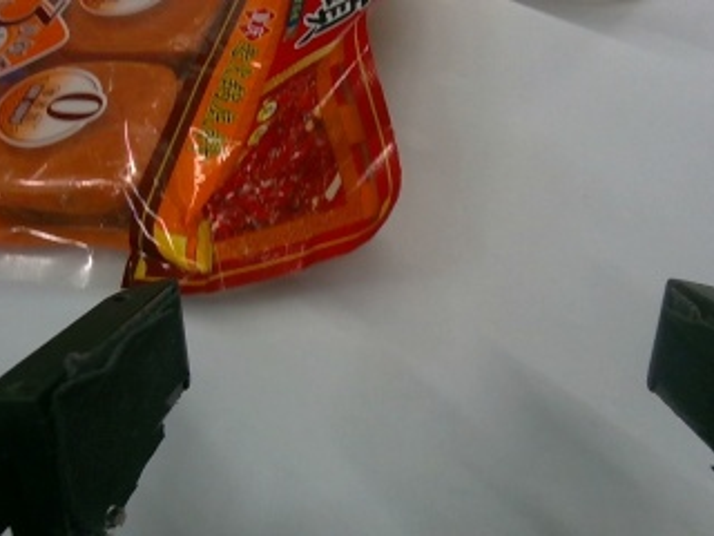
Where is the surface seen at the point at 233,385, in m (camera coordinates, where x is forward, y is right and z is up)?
(0.139, -0.035, -0.033)

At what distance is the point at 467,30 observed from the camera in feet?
0.671

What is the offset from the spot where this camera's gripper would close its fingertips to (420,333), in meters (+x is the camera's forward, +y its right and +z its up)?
(0.030, 0.006, -0.013)

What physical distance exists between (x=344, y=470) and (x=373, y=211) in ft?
0.221

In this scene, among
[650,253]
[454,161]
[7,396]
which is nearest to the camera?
[7,396]

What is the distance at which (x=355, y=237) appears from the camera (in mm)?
126

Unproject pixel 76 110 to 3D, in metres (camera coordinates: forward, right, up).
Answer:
(0.165, -0.094, 0.053)

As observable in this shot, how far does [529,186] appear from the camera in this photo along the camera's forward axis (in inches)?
6.41

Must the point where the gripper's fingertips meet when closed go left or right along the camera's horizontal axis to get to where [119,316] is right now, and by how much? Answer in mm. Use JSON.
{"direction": "left", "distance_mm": 49}

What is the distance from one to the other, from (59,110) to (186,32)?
5.3 centimetres

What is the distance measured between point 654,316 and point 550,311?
3.0 centimetres

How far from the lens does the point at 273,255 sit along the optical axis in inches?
5.34

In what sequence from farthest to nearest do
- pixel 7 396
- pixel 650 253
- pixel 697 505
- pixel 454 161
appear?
pixel 454 161, pixel 650 253, pixel 697 505, pixel 7 396

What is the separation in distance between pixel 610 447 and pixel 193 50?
185 millimetres

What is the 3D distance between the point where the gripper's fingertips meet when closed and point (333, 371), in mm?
40

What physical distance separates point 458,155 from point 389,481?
110mm

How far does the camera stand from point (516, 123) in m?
0.177

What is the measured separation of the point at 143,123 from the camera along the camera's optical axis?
6.30 inches

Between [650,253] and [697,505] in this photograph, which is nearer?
[697,505]

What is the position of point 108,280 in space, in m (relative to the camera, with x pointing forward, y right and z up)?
(0.161, -0.081, -0.004)

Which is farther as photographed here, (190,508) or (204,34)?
(204,34)

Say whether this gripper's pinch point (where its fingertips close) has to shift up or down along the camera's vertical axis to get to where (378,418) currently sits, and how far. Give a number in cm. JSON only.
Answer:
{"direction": "down", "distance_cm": 3.4}

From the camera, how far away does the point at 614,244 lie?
0.150m

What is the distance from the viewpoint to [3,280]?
163 mm

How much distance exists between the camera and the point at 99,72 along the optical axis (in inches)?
6.80

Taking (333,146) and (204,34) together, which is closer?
(333,146)
